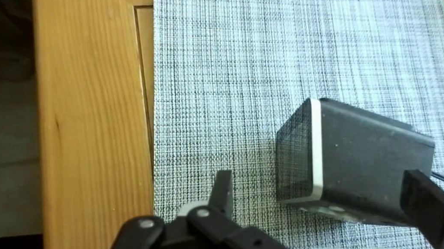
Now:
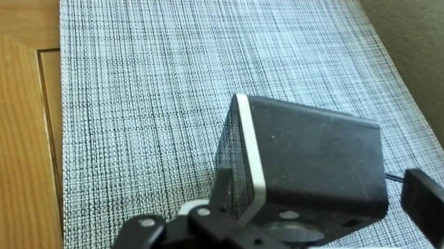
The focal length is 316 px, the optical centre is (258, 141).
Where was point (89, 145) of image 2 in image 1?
[174, 104]
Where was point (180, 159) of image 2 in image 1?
[247, 126]
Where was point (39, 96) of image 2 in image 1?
[135, 53]
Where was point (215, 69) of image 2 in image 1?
[289, 39]
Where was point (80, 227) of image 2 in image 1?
[166, 173]
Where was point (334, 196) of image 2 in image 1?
[378, 204]
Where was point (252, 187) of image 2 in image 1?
[312, 185]
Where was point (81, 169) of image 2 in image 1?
[168, 125]
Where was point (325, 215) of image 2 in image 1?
[367, 214]
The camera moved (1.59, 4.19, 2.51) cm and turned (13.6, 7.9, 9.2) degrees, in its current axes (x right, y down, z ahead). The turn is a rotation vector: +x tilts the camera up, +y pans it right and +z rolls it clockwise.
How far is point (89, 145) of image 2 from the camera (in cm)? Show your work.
In image 1: (174, 104)
Lens distortion: small
Corrected for the turn = (174, 104) rotated by (-13.6, -7.9, -9.2) degrees = (126, 198)
Parallax in y = 198 − 145 = 53 px
Pixels from centre = 198 − 141 = 57 px
Depth = (focal length × move down − pixels from centre × move ahead) / parallax = (316 × 4.19 − 57 × 2.51) / 53 = (1324.04 − 143.07) / 53 = 1180.97 / 53 = 22.3 cm
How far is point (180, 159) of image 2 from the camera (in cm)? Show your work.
In image 1: (247, 126)
Lens distortion: small
Corrected for the turn = (247, 126) rotated by (-13.6, -7.9, -9.2) degrees = (206, 208)
Parallax in y = 208 − 159 = 49 px
Pixels from centre = 208 − 141 = 67 px
Depth = (focal length × move down − pixels from centre × move ahead) / parallax = (316 × 4.19 − 67 × 2.51) / 49 = (1324.04 − 168.17) / 49 = 1155.87 / 49 = 23.6 cm
